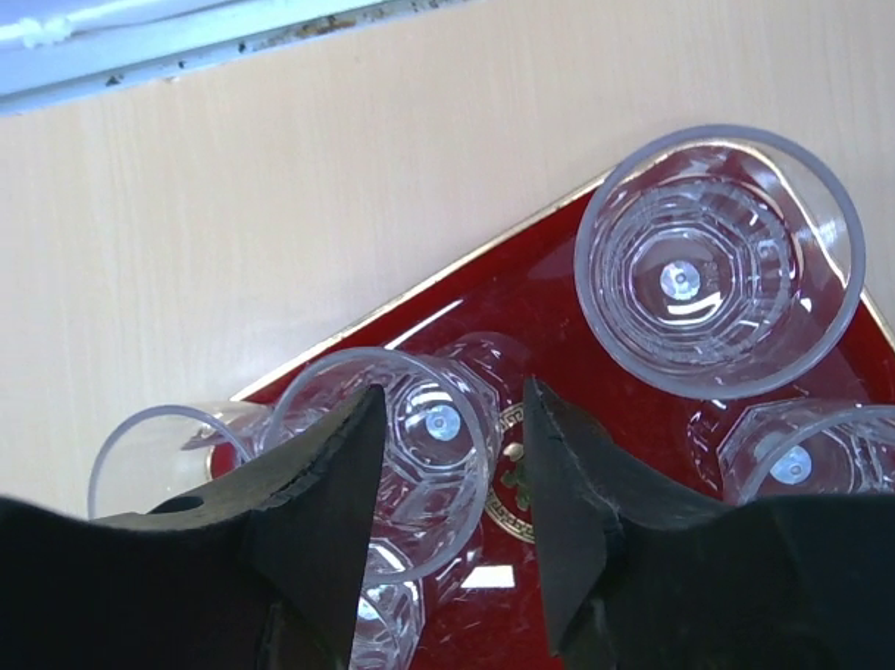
Which way is the red tray located at x=510, y=288 from the fingertips, left or right, and how far?
Answer: 1.9 centimetres right.
In the approach direction, what's the distance between the fingertips and the red tray located at x=510, y=288?
Answer: 6.6 centimetres.
